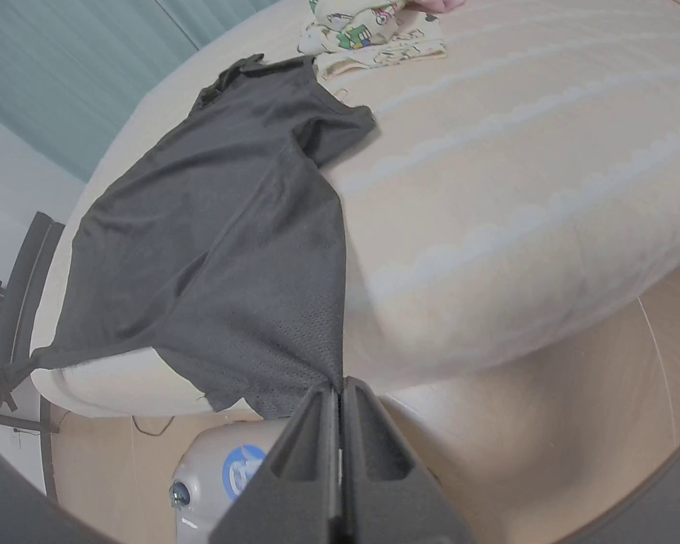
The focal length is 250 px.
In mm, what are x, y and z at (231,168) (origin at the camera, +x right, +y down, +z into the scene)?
(-115, -108, 240)

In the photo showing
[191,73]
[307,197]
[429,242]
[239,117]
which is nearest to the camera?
[429,242]

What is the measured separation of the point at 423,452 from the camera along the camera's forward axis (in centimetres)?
43.6

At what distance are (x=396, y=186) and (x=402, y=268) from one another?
56mm

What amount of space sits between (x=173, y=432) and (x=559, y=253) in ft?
3.228

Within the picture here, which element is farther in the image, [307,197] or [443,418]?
[443,418]

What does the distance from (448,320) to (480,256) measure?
0.040 m

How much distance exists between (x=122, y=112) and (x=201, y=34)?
843 mm

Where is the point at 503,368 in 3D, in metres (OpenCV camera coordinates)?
(0.319, 0.192, 0.430)

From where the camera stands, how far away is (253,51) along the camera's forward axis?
0.413 meters

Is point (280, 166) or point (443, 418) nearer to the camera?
point (280, 166)

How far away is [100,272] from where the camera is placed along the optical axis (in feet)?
0.928

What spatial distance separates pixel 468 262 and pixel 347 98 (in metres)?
0.197

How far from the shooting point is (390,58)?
0.216 m

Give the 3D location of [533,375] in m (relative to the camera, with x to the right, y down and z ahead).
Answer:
(0.375, 0.206, 0.406)

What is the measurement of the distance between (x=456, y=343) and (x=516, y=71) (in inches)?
9.20

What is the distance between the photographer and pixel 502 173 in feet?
0.432

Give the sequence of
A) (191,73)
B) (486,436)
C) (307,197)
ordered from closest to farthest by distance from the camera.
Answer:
(307,197) → (486,436) → (191,73)

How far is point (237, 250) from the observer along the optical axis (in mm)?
170

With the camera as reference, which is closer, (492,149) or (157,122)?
(492,149)

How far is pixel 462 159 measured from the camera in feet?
0.477

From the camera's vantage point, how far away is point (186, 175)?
0.275 meters

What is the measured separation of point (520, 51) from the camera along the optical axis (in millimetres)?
159
